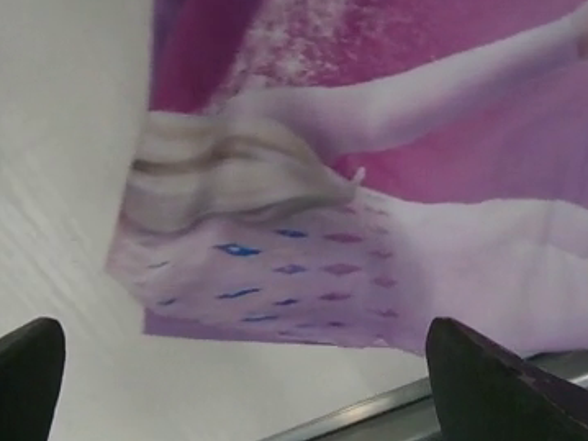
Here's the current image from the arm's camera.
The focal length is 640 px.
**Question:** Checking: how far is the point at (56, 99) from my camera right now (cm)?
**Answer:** 22.9 cm

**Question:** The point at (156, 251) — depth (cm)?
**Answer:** 22.4 cm

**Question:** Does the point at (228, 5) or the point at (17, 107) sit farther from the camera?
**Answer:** the point at (17, 107)

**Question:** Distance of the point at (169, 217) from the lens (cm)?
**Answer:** 21.7 cm

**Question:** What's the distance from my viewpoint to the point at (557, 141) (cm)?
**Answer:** 23.0 cm

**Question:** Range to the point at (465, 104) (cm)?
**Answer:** 22.1 cm

